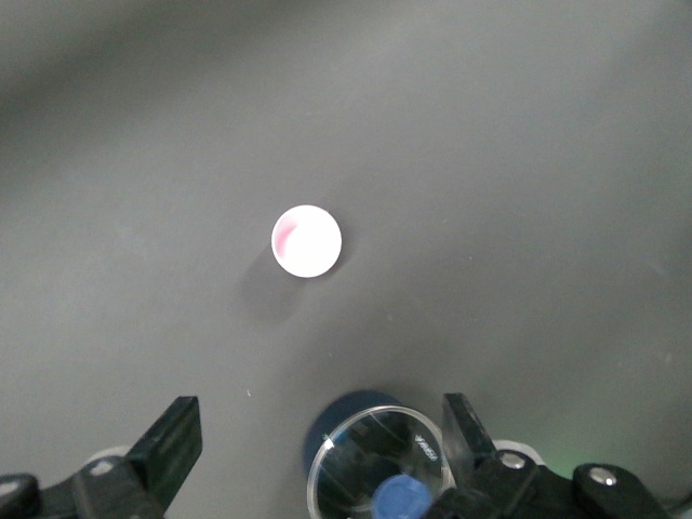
- How far does the pink cup at (306, 239) lie from the point of view of this shot, in meters? Round it. Use a full sentence.
- Along the camera's viewing axis, the pink cup at (306, 239) is 0.50 meters out.
- What's the camera depth reading for the spot at pixel (548, 42), in meters? Round it. Use a full sentence.
- By my estimate, the spot at pixel (548, 42) is 0.64 meters from the camera.
- In terms of distance to the camera, which is greater: the spot at pixel (276, 183) or the spot at pixel (675, 342)? Use a full sentence.
- Depth comparison of the spot at pixel (276, 183) and the spot at pixel (675, 342): the farther is the spot at pixel (675, 342).
- Identify the one closer to the camera: the spot at pixel (359, 238) or the spot at pixel (402, 477). Use a full sentence.
- In the depth comparison of the spot at pixel (359, 238) and the spot at pixel (402, 477), the closer one is the spot at pixel (402, 477).
- Could you work out the distance between the spot at pixel (598, 218) and the pink cup at (306, 239), in meters? Round it. Use a full sentence.
- Measured point to point, the spot at pixel (598, 218) and the pink cup at (306, 239) are 0.48 meters apart.
- Distance from camera to the spot at pixel (598, 218): does it exceed 0.3 meters? True or false?
- true
- From this vantage point, how far off is the spot at pixel (297, 199), in meters? Round it. Use a full sentence.
- The distance from the camera to the spot at pixel (297, 199) is 0.53 meters.
